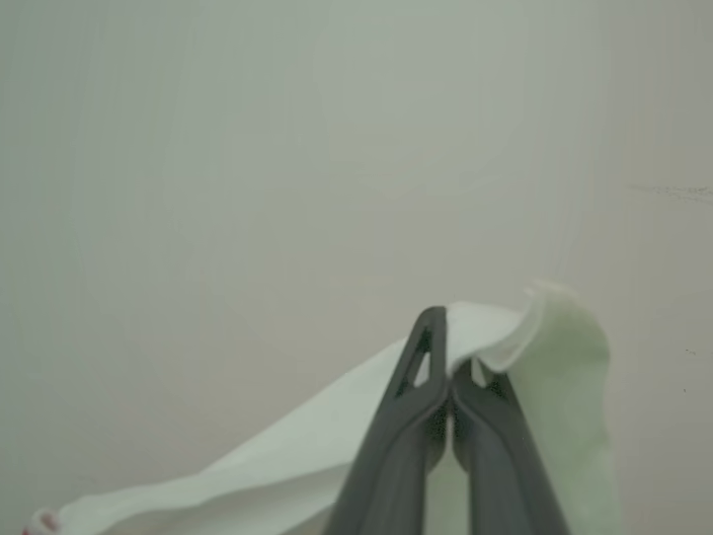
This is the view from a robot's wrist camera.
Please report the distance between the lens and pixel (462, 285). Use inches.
About 13.8 in.

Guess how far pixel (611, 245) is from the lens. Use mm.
About 292 mm.

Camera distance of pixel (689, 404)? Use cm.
About 26.9 cm.

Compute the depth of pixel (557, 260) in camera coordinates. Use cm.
About 30.7 cm.

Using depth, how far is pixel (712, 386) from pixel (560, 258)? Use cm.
About 12.2 cm.

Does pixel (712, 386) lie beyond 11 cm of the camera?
Yes.

